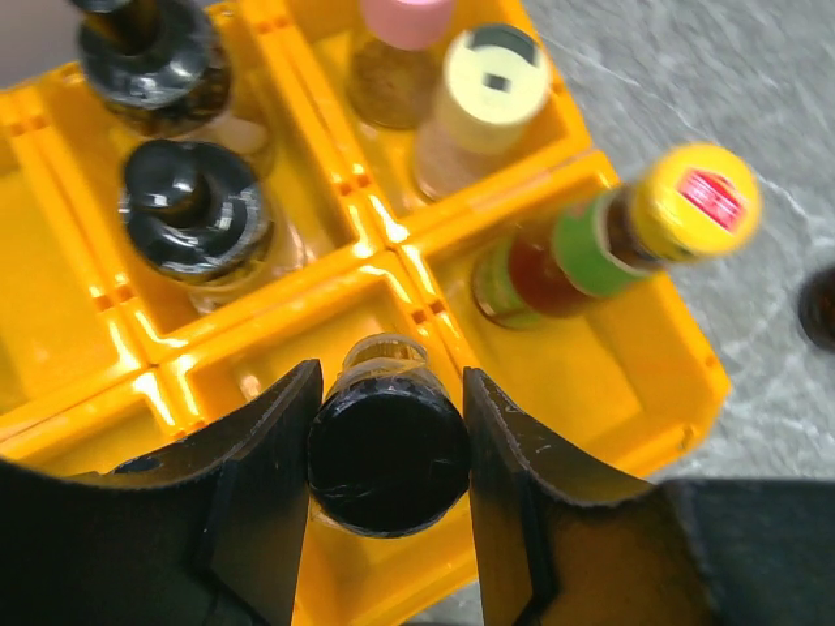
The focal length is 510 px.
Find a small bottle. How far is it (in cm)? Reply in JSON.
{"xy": [694, 208], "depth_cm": 13.8}
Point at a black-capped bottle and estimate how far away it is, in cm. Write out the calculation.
Location: (386, 442)
Edge pixels: (309, 435), (467, 435)
Apparent size = 467 - 309 = 158 px
True size ≈ 3.6 cm
Depth = focal length × true size / apparent size = 510 × 3.6 / 158 = 11.6 cm
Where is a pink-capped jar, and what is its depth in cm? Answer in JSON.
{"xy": [395, 55], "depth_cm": 26.2}
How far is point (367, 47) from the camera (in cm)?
27.4
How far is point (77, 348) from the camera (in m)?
0.294
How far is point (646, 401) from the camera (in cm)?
32.0
